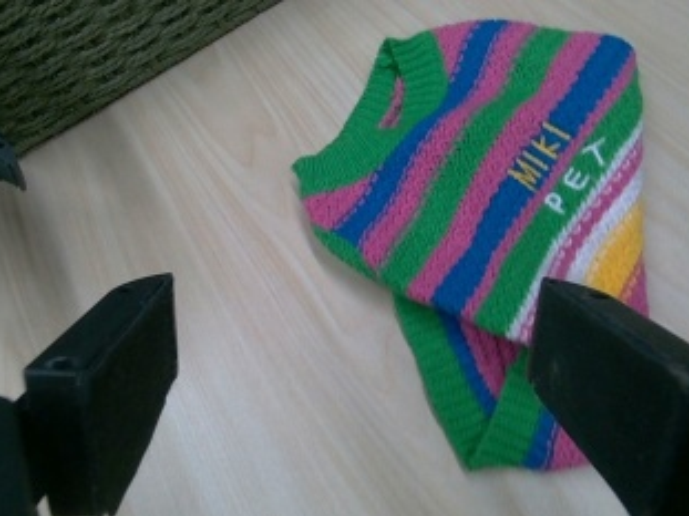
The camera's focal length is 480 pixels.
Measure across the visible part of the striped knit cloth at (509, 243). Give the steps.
True size ≈ 12.8 cm
Edges: (328, 248), (640, 241)
Size in pixels = √((640 - 328)² + (248 - 241)²) = 312 px
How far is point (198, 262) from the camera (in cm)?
25.5
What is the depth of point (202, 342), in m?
0.237
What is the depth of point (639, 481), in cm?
7.1
